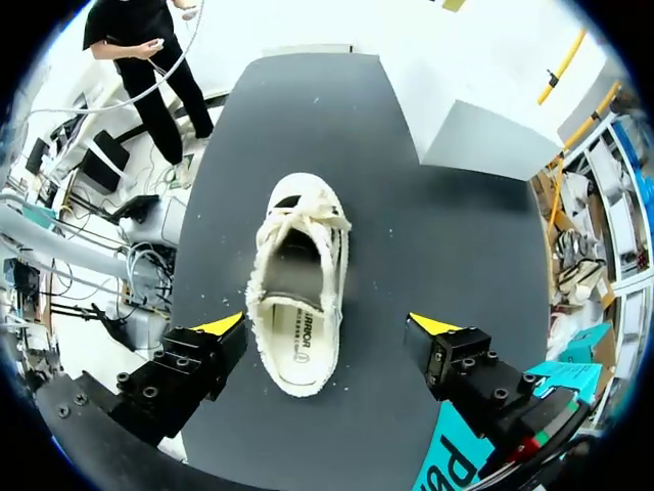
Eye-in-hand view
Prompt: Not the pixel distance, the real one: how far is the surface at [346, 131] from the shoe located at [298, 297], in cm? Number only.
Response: 28.2

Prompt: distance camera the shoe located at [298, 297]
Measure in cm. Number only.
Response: 18.6

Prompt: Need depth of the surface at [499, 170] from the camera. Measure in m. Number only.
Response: 0.294

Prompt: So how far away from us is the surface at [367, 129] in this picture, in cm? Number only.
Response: 33.1

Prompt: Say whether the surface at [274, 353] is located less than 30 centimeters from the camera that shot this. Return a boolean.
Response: True

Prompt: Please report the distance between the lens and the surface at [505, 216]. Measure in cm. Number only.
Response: 28.7

